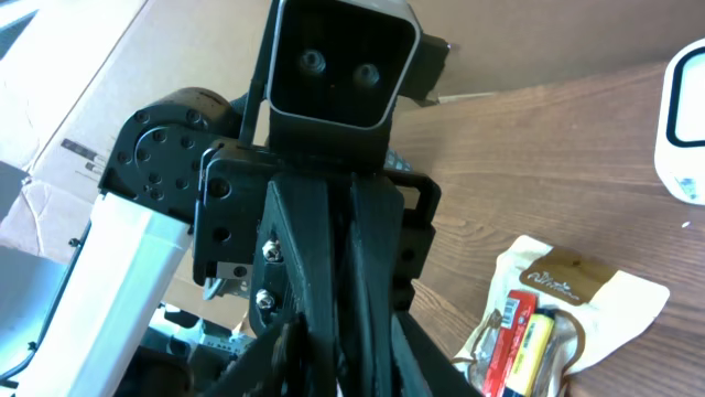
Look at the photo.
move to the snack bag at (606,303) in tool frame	right 9.3 in; down 6.1 in; forward 7.3 in
